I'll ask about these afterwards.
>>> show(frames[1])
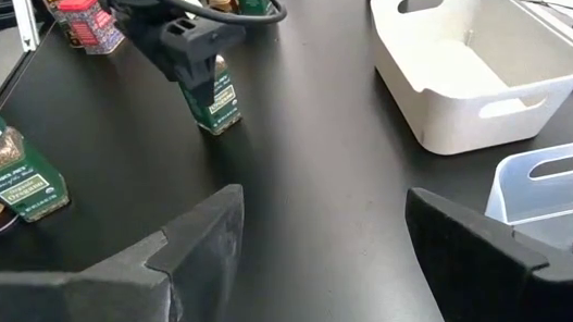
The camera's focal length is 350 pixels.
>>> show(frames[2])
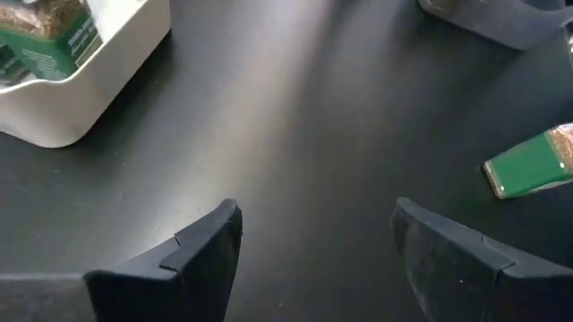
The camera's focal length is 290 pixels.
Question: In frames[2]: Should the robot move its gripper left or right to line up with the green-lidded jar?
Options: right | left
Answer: right

